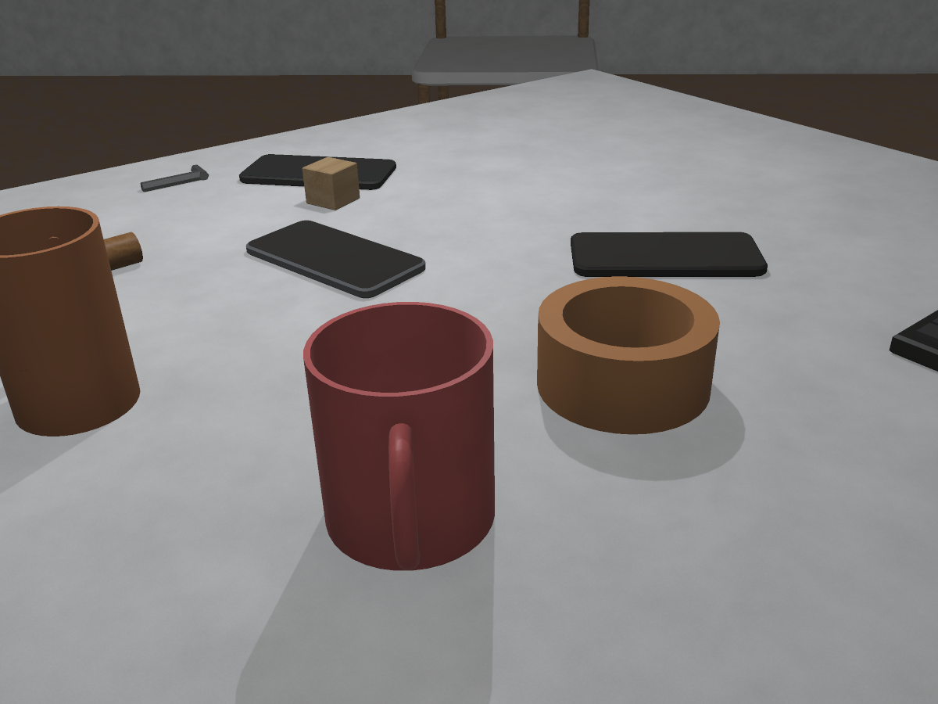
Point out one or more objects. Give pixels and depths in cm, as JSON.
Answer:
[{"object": "phone", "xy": [293, 164], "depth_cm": 90.4}, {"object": "block", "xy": [331, 183], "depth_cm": 80.4}]

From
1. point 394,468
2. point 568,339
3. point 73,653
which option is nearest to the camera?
point 394,468

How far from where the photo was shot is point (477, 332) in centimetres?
42.5

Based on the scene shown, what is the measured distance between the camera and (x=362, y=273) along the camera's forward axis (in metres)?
0.68

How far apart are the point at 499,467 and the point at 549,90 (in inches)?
31.00

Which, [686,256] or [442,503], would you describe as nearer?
[442,503]

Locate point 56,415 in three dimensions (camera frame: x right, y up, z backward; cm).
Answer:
(-23.3, -3.6, -51.4)

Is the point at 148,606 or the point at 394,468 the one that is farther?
the point at 148,606

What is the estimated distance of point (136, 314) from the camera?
651mm

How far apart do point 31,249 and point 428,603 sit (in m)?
0.32

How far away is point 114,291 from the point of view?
0.52 meters

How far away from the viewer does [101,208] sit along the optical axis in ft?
2.74

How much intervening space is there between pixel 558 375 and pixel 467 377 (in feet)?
0.46

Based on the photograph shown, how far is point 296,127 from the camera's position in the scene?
3.36m

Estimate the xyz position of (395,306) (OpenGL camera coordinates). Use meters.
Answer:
(-0.036, 0.022, -0.443)

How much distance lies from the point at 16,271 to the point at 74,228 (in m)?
0.07

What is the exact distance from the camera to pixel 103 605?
40.6 centimetres

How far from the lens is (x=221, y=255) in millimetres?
737
